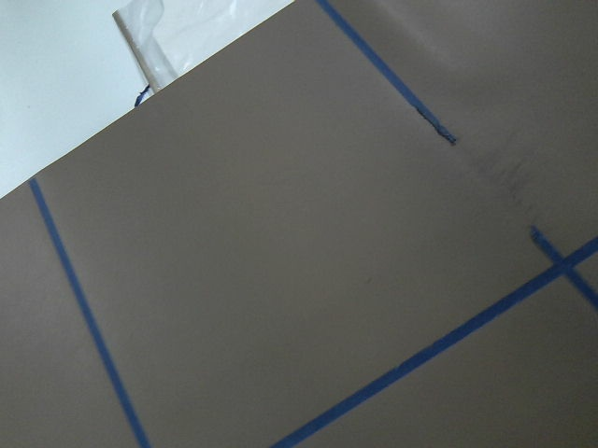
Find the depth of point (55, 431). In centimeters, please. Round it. 43 centimeters.
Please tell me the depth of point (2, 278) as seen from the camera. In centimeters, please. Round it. 49 centimeters.
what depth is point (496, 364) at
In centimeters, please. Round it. 36 centimeters.
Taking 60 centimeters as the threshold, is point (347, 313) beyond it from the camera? No.
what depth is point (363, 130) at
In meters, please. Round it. 0.44 meters.
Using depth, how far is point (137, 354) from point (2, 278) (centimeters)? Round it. 20 centimeters.
